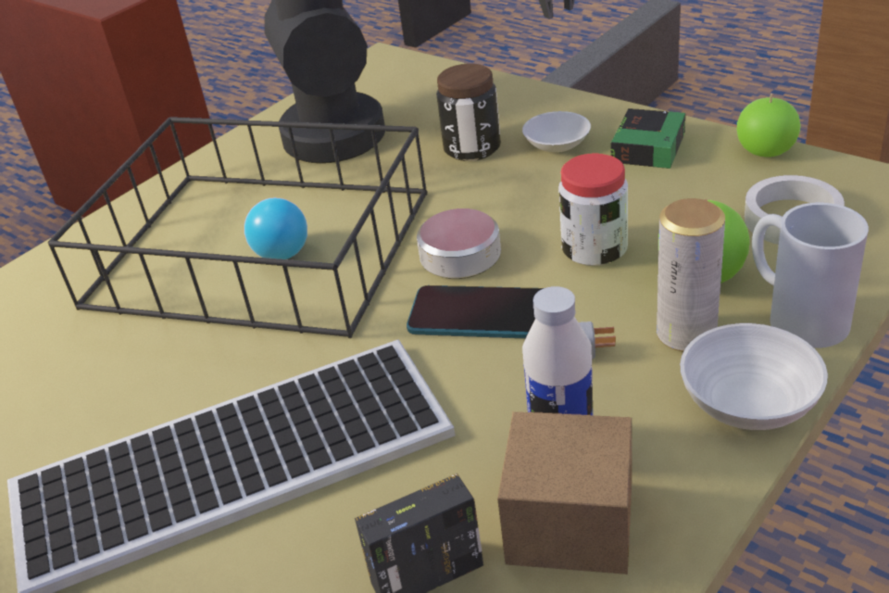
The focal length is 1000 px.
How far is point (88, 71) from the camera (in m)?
2.307
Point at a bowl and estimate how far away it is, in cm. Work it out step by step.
Position in the image: (557, 131)
Endpoints: (523, 132), (588, 132)
Apparent size = 588 - 523 = 65 px
True size: about 7.7 cm
Distance = focal length * true size / apparent size = 1000 * 7.7 / 65 = 118.5 cm
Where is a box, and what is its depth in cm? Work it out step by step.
Position in the image: (648, 137)
Endpoints: (615, 134), (681, 141)
Apparent size = sqrt((681 - 615)^2 + (141 - 134)^2) = 66 px
True size: about 7.5 cm
Distance = focal length * true size / apparent size = 1000 * 7.5 / 66 = 113.6 cm
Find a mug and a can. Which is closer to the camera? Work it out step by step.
Mug: pixel (813, 271), depth: about 83.5 cm
Can: pixel (458, 243), depth: about 100.9 cm
Compare the depths: 83.5 < 100.9
Answer: mug
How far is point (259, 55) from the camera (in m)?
3.523
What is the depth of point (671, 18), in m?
2.864
